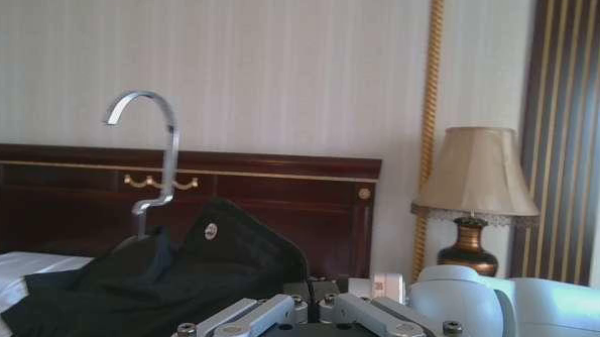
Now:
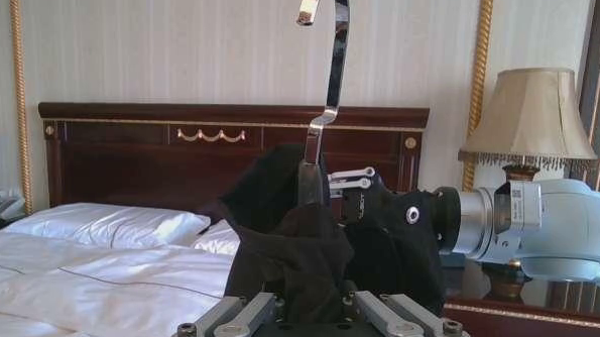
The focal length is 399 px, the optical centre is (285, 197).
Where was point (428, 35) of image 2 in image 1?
[379, 89]
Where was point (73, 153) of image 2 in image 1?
[8, 198]
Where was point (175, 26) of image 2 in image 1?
[126, 69]
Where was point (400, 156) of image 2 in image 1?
[354, 207]
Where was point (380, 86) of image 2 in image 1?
[334, 136]
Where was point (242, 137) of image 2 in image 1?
[194, 185]
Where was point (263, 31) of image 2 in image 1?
[217, 79]
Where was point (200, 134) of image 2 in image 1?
[149, 181]
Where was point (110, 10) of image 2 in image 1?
[56, 50]
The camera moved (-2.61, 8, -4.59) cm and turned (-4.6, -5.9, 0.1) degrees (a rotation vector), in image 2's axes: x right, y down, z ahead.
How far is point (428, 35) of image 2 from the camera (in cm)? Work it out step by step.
In image 1: (379, 89)
Lens distortion: small
With the camera's turn undone = (379, 89) rotated by (4.6, 5.9, -0.1) degrees = (427, 50)
Disparity in y = 50 - 35 = 15 px
Pixels from centre = 50 - 197 = -147 px
Depth = (focal length × move down - pixels from centre × move ahead) / disparity = (399 × 8 - (-147) × (-4.59)) / 15 = (3192 - 674.73) / 15 = 2517.27 / 15 = 167.8 cm
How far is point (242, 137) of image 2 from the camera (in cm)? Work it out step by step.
In image 1: (194, 185)
Lens distortion: small
With the camera's turn undone = (194, 185) rotated by (4.6, 5.9, -0.1) degrees = (236, 153)
Disparity in y = 153 - 137 = 16 px
Pixels from centre = 153 - 197 = -44 px
Depth = (focal length × move down - pixels from centre × move ahead) / disparity = (399 × 8 - (-44) × (-4.59)) / 16 = (3192 - 201.96) / 16 = 2990.04 / 16 = 186.9 cm
